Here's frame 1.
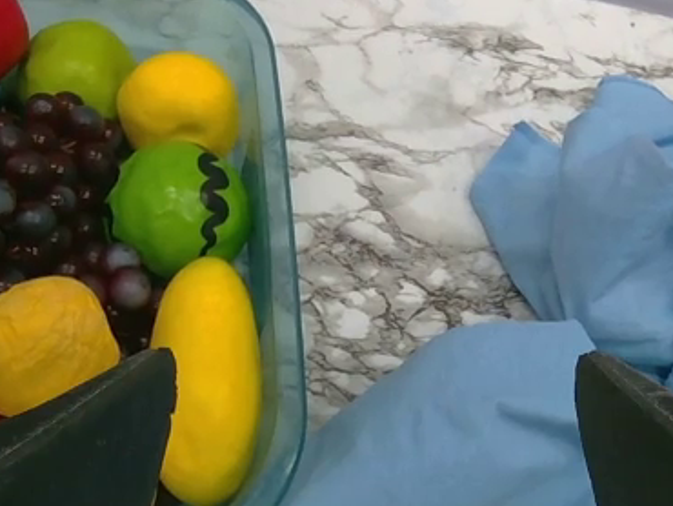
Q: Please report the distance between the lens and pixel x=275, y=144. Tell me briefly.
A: Pixel x=275, y=144 lies at roughly 40.5 cm from the camera.
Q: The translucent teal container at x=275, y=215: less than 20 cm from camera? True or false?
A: False.
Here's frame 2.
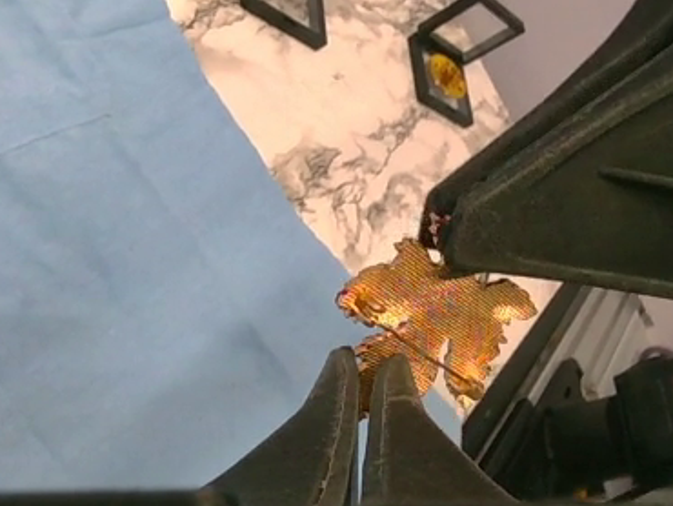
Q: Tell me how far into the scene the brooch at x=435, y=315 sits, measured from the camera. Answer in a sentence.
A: The brooch at x=435, y=315 appears at a camera distance of 15.0 cm.
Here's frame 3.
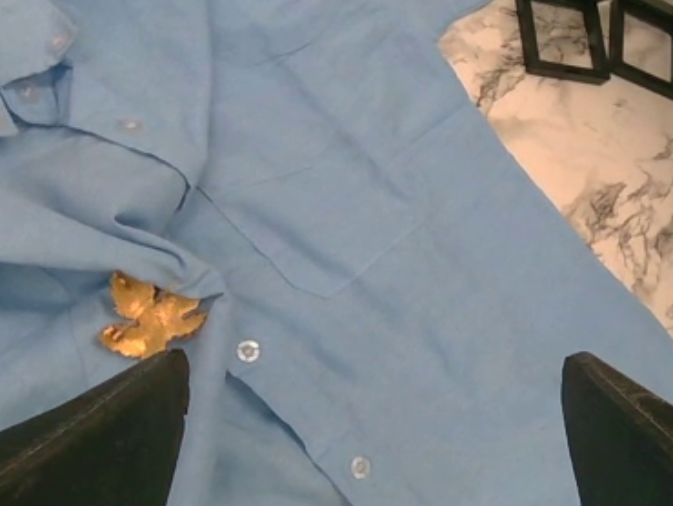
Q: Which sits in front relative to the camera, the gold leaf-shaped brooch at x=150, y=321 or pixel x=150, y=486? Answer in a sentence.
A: When the gold leaf-shaped brooch at x=150, y=321 and pixel x=150, y=486 are compared by distance to the camera, the closer is pixel x=150, y=486.
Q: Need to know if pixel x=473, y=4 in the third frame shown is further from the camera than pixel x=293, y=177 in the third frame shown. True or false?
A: True.
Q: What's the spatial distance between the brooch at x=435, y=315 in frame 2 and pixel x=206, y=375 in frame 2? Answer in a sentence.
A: From the brooch at x=435, y=315 in frame 2 to pixel x=206, y=375 in frame 2 it is 22.0 cm.
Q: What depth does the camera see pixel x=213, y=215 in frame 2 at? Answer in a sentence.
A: Along the camera's viewing axis, pixel x=213, y=215 in frame 2 is 39.0 cm out.
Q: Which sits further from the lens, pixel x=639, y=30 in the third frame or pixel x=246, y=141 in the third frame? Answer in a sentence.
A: Looking at pixel x=246, y=141 in the third frame and pixel x=639, y=30 in the third frame, the one further back is pixel x=639, y=30 in the third frame.
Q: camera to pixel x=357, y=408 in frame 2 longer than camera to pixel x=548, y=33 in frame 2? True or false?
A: False.
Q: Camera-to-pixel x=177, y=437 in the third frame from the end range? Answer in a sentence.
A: Relative to the camera, pixel x=177, y=437 in the third frame from the end sits at a depth of 32.9 cm.
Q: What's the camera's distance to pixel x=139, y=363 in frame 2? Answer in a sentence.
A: As far as I can tell, pixel x=139, y=363 in frame 2 is 32.6 cm from the camera.
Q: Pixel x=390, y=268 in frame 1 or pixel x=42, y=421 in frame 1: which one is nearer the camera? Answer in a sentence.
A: Between pixel x=42, y=421 in frame 1 and pixel x=390, y=268 in frame 1, the nearer to the camera turns out to be pixel x=42, y=421 in frame 1.
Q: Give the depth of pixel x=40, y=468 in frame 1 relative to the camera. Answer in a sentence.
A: The camera sees pixel x=40, y=468 in frame 1 at a depth of 9.8 cm.
